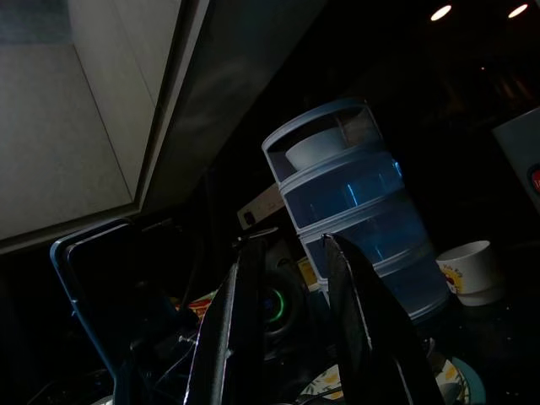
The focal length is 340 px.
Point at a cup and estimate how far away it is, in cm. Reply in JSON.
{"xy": [469, 269], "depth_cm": 50.5}
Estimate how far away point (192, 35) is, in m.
0.561
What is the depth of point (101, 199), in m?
1.233
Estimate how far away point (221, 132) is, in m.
1.006
